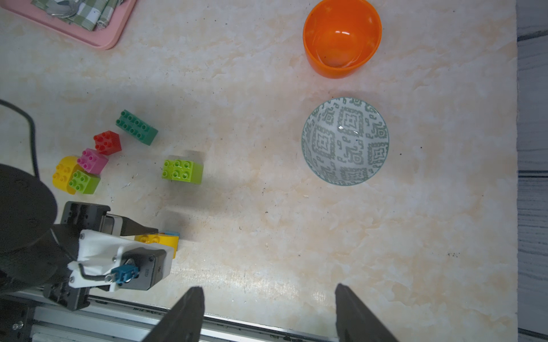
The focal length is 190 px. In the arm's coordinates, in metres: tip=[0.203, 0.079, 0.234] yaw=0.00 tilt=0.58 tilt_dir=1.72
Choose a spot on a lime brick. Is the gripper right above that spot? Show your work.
Lime brick: pixel (181, 171)
Where the gripper would land: (285, 230)
Offset right in the picture ≈ -0.164 m
Offset up in the picture ≈ 0.087 m
Picture right, in the arm's axes = (cos(yaw), sin(yaw)) = (cos(0.00), sin(0.00)) = (1.000, 0.000)
Picture up, in the arm's axes = (-sin(yaw), cos(yaw)) = (0.000, 1.000)
Move = offset right × picture right + offset up × picture up = -0.164 × (1.000, 0.000) + 0.087 × (0.000, 1.000) = (-0.164, 0.087) m
Target = tip + move = (0.203, 0.079) + (-0.164, 0.087) = (0.039, 0.166) m
Distance to move = √((-0.164)² + 0.087²) = 0.186 m
Lined up (within 0.02 m)? 0.186 ≥ 0.02, so no
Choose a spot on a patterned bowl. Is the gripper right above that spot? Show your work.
Patterned bowl: pixel (345, 142)
Where the gripper would land: (285, 230)
Offset right in the picture ≈ 0.094 m
Offset up in the picture ≈ 0.129 m
Picture right, in the arm's axes = (cos(yaw), sin(yaw)) = (cos(0.00), sin(0.00)) = (1.000, 0.000)
Picture up, in the arm's axes = (-sin(yaw), cos(yaw)) = (0.000, 1.000)
Move = offset right × picture right + offset up × picture up = 0.094 × (1.000, 0.000) + 0.129 × (0.000, 1.000) = (0.094, 0.129) m
Target = tip + move = (0.203, 0.079) + (0.094, 0.129) = (0.297, 0.208) m
Distance to move = √(0.094² + 0.129²) = 0.160 m
Lined up (within 0.02 m)? 0.160 ≥ 0.02, so no
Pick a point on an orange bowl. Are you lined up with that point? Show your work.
Orange bowl: pixel (341, 39)
Where the gripper would land: (285, 230)
Offset right in the picture ≈ 0.091 m
Offset up in the picture ≈ 0.284 m
Picture right, in the arm's axes = (cos(yaw), sin(yaw)) = (cos(0.00), sin(0.00)) = (1.000, 0.000)
Picture up, in the arm's axes = (-sin(yaw), cos(yaw)) = (0.000, 1.000)
Move = offset right × picture right + offset up × picture up = 0.091 × (1.000, 0.000) + 0.284 × (0.000, 1.000) = (0.091, 0.284) m
Target = tip + move = (0.203, 0.079) + (0.091, 0.284) = (0.294, 0.363) m
Distance to move = √(0.091² + 0.284²) = 0.298 m
Lined up (within 0.02 m)? 0.298 ≥ 0.02, so no
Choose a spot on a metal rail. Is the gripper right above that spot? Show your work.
Metal rail: pixel (237, 324)
Where the gripper would land: (285, 230)
Offset right in the picture ≈ -0.079 m
Offset up in the picture ≈ -0.143 m
Picture right, in the arm's axes = (cos(yaw), sin(yaw)) = (cos(0.00), sin(0.00)) = (1.000, 0.000)
Picture up, in the arm's axes = (-sin(yaw), cos(yaw)) = (0.000, 1.000)
Move = offset right × picture right + offset up × picture up = -0.079 × (1.000, 0.000) + (-0.143) × (0.000, 1.000) = (-0.079, -0.143) m
Target = tip + move = (0.203, 0.079) + (-0.079, -0.143) = (0.124, -0.064) m
Distance to move = √((-0.079)² + (-0.143)²) = 0.163 m
Lined up (within 0.02 m)? 0.163 ≥ 0.02, so no
